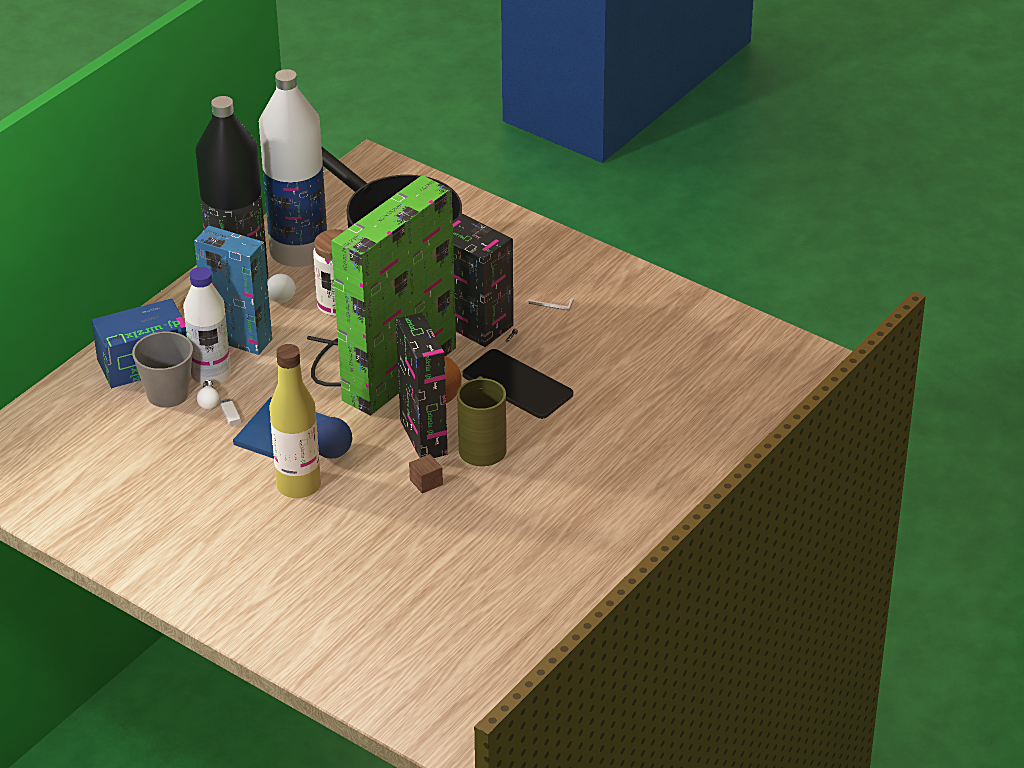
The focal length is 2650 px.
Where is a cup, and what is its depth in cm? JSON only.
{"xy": [164, 367], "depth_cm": 372.2}
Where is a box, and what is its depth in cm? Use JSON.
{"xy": [238, 285], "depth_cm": 370.8}
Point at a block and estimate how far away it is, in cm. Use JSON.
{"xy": [426, 473], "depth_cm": 353.6}
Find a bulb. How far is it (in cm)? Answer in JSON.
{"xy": [207, 395], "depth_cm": 366.9}
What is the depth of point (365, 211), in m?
3.953
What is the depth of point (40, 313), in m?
3.979
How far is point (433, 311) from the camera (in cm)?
369.6
